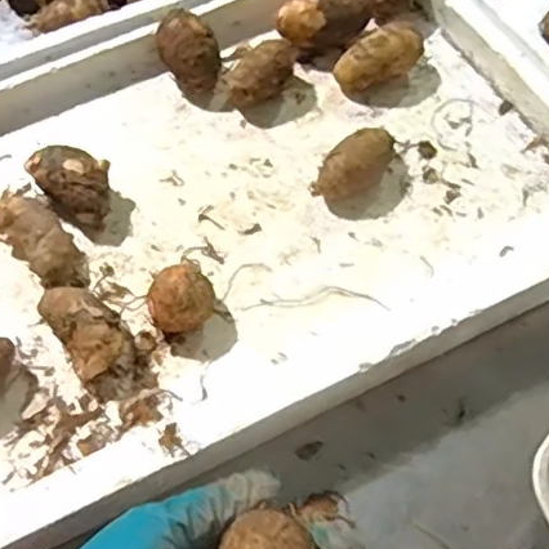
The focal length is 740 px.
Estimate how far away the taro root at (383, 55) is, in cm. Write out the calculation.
Edge pixels: (338, 84), (420, 33)
Real size ≈ 6.3 cm
Size in pixels = √((420 − 338)² + (84 − 33)²) = 97 px
Depth = focal length × real size ÷ size in pixels = 740 × 6.3 ÷ 97 = 48.1 cm
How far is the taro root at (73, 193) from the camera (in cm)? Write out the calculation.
Edge pixels: (25, 166), (109, 166)
Real size ≈ 5.0 cm
Size in pixels = 109 − 25 = 84 px
Depth = focal length × real size ÷ size in pixels = 740 × 5.0 ÷ 84 = 44.0 cm
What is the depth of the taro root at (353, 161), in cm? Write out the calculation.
Edge pixels: (322, 198), (388, 132)
Real size ≈ 5.6 cm
Size in pixels = √((388 − 322)² + (198 − 132)²) = 93 px
Depth = focal length × real size ÷ size in pixels = 740 × 5.6 ÷ 93 = 44.6 cm
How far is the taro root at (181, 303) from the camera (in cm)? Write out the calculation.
Edge pixels: (167, 267), (192, 333)
Real size ≈ 3.9 cm
Size in pixels = √((192 − 167)² + (333 − 267)²) = 71 px
Depth = focal length × real size ÷ size in pixels = 740 × 3.9 ÷ 71 = 40.6 cm
